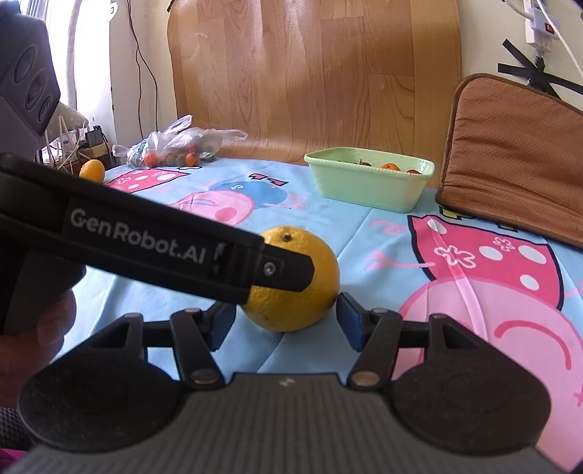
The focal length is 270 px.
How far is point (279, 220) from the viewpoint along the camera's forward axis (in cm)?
30.4

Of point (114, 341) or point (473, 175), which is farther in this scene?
point (473, 175)

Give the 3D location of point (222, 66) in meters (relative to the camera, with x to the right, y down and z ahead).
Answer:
(-0.164, -0.437, 0.595)

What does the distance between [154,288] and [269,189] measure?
0.796 ft

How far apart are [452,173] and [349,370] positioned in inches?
17.28

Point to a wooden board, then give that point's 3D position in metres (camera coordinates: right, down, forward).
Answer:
(313, 73), at (0.059, -0.332, 0.488)

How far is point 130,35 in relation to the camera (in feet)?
2.016

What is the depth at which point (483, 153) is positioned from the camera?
1.233 ft

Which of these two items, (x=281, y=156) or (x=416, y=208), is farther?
(x=281, y=156)

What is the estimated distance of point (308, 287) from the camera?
0.128 metres

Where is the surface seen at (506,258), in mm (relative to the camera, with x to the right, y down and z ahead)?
(228, 25, 211)

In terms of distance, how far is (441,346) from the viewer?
0.066m

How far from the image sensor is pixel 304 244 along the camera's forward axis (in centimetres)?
13.8

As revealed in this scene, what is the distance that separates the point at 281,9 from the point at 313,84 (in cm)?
20.0

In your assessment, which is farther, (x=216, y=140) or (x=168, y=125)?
(x=168, y=125)

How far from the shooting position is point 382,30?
0.367m

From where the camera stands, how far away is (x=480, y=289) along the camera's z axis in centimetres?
17.8

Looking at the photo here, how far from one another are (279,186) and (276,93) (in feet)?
0.947
